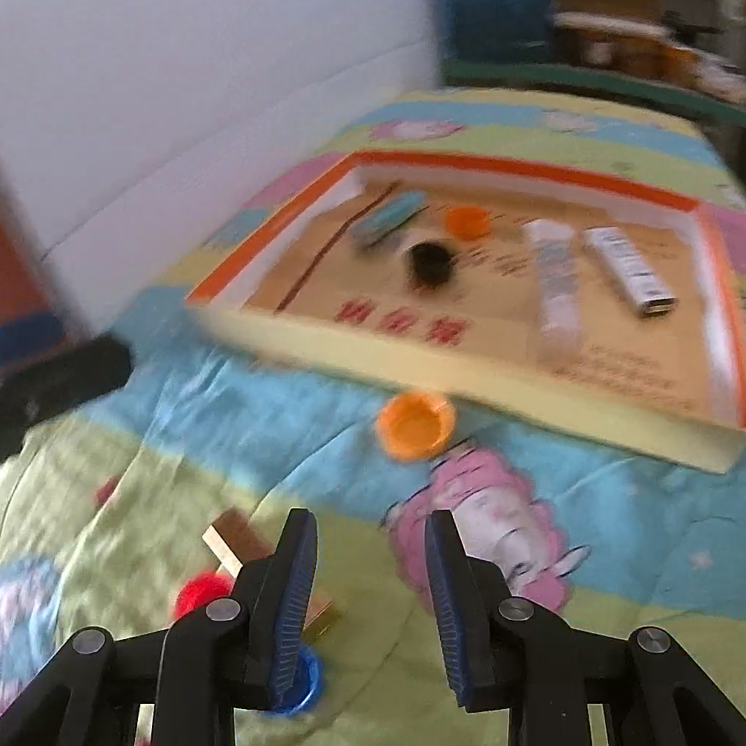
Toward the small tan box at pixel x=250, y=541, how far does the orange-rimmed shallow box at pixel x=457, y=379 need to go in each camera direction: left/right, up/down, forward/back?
3.3 in to the left, 2.5 in down, 1.3 in back

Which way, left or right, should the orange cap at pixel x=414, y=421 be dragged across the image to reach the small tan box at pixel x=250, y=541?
left

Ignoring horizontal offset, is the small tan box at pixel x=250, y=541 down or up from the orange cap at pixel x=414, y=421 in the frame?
down

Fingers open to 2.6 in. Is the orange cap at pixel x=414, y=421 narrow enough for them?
yes

